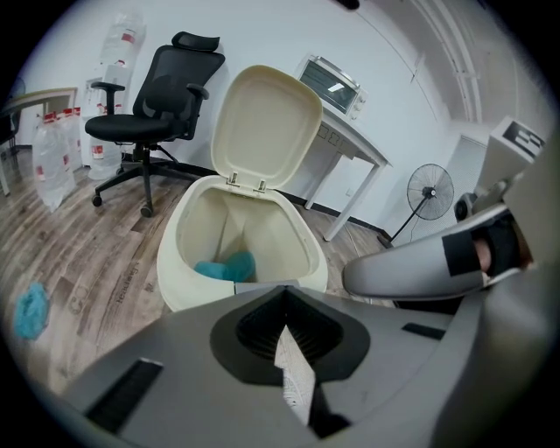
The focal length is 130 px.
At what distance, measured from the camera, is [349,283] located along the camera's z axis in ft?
0.24

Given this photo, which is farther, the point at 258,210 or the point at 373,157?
the point at 373,157

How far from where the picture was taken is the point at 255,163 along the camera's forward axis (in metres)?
0.27

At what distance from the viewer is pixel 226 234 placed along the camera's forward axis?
36.0 centimetres

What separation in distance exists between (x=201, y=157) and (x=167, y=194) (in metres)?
0.46

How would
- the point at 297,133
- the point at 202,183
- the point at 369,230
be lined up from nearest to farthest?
the point at 202,183
the point at 297,133
the point at 369,230

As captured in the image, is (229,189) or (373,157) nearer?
(229,189)

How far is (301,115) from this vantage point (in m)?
0.23

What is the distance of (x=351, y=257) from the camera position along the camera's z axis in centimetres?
102.3

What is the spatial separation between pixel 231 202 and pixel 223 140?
0.471 feet

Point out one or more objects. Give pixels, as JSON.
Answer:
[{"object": "office chair", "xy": [157, 113]}, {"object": "bin", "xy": [175, 254]}, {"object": "white table", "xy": [351, 144]}, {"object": "fan", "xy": [430, 192]}]

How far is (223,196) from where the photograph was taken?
288 millimetres

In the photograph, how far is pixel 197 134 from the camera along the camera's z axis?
0.82m

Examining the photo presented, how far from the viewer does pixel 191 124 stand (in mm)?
528

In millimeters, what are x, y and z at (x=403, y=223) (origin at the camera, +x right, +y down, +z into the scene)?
(2154, 29, 1854)

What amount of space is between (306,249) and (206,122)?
3.866 feet

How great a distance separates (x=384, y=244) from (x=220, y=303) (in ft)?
7.42

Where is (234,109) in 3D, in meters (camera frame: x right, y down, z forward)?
(-0.091, -0.210, 0.194)
